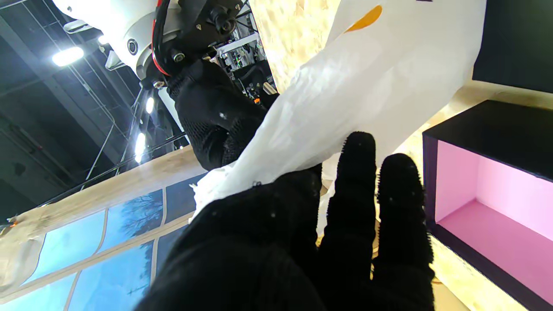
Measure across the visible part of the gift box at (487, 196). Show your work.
True size ~ 15.7 cm
Edge pixels: (487, 100), (487, 277)
Apparent size = 277 - 100 = 177 px
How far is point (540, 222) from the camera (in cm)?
21.3
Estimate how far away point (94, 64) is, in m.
3.96
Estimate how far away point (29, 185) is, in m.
2.85
